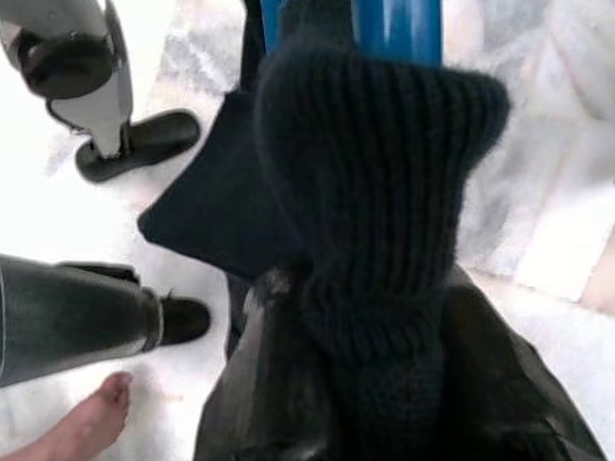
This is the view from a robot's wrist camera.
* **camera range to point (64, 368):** 366mm
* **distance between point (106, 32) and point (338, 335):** 491mm
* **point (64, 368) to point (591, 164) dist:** 841mm
